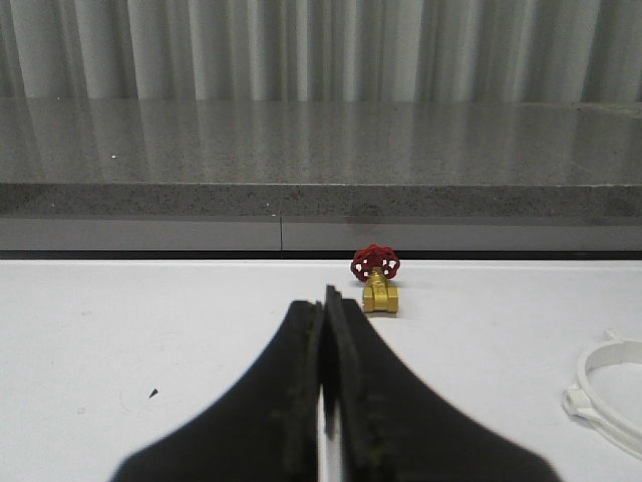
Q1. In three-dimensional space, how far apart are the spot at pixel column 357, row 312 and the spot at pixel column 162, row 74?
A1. ~1.084 metres

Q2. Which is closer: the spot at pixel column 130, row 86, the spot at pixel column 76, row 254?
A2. the spot at pixel column 76, row 254

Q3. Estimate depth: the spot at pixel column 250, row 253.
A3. ~0.603 metres

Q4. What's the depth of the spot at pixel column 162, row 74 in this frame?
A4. ~1.080 metres

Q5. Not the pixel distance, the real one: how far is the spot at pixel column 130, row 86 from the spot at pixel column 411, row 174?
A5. ~0.805 metres

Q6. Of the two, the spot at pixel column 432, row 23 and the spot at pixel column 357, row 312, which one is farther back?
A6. the spot at pixel column 432, row 23

